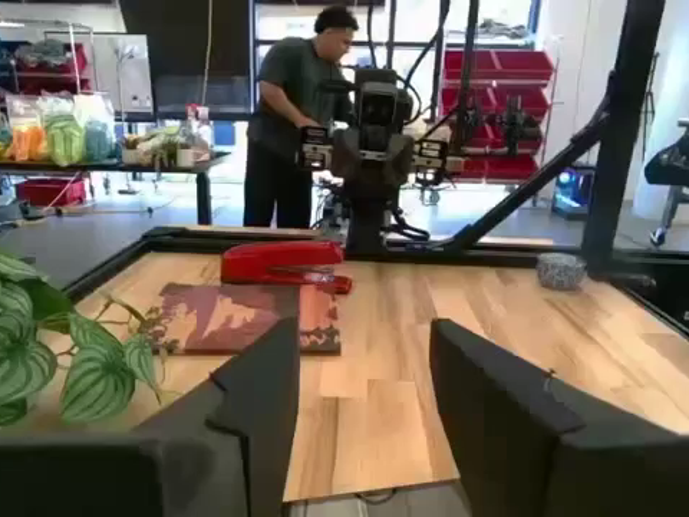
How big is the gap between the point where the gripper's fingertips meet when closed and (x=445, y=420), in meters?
0.024

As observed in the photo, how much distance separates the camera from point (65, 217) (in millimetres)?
4180

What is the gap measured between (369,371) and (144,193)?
4691 millimetres

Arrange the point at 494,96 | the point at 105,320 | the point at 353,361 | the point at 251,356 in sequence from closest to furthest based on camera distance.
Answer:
the point at 251,356
the point at 353,361
the point at 105,320
the point at 494,96

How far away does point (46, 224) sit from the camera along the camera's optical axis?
153.66 inches

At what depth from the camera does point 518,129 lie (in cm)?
279.1

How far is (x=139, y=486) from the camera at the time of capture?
3.4 centimetres

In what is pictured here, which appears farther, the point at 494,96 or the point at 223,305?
the point at 494,96

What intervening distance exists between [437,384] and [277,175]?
223.0cm

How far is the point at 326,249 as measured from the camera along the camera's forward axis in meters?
0.645

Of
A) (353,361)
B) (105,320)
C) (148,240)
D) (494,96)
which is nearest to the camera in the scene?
(353,361)

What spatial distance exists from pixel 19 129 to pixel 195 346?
2.531 meters

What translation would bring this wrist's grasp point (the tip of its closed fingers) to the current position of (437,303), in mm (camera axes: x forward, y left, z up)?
(506, -115, -39)

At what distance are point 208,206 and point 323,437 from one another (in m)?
2.708

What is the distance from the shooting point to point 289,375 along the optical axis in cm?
8.4

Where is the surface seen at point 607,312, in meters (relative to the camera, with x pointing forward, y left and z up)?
(0.607, -0.338, -0.069)

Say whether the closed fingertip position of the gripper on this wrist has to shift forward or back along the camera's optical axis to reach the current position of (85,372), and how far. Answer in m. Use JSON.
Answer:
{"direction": "forward", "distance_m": 0.222}

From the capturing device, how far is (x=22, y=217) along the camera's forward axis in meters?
4.195

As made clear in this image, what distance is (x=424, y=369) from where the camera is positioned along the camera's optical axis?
460mm

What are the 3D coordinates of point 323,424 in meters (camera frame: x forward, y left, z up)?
(0.378, 0.017, -0.136)

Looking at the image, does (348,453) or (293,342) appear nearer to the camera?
(293,342)

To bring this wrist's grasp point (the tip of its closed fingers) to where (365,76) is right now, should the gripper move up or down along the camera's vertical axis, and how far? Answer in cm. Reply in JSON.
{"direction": "up", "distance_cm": 26.2}

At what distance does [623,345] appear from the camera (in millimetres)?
524

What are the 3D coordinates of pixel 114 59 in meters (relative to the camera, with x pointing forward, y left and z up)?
(3.922, 1.992, 1.718)

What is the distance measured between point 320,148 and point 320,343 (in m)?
0.258

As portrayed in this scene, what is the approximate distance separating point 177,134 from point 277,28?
201.8 cm

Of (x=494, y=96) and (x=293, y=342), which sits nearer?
(x=293, y=342)
